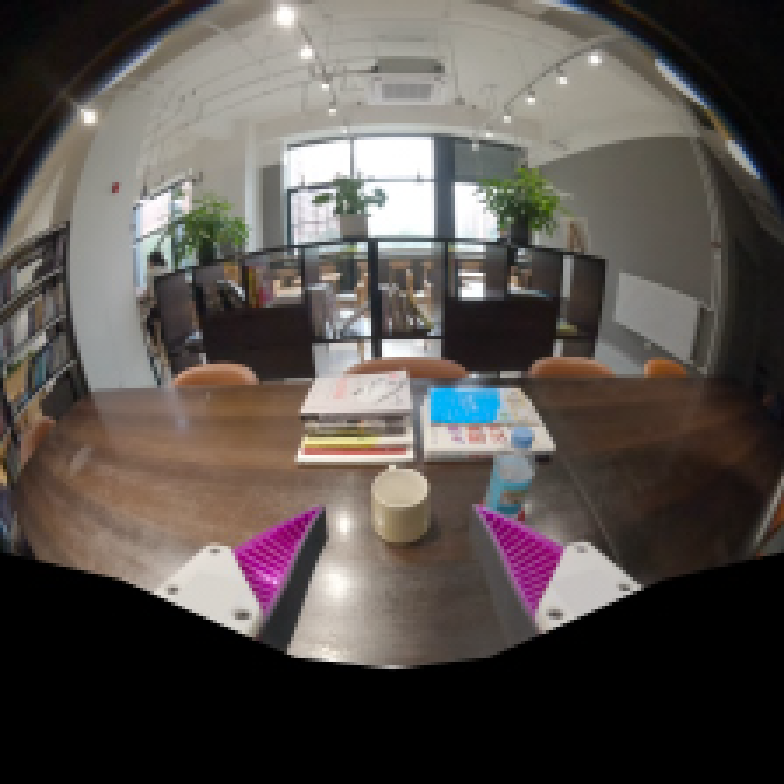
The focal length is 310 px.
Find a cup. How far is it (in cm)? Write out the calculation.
Position in the image: (397, 495)
Edge pixels: (372, 504), (428, 504)
Size in pixels = 428 − 372 = 56 px
Physical size ≈ 7.8 cm
Depth = focal length × physical size ÷ size in pixels = 310 × 7.8 ÷ 56 = 43.2 cm
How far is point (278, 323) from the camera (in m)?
1.647
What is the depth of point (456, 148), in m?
4.544
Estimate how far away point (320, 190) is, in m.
4.920
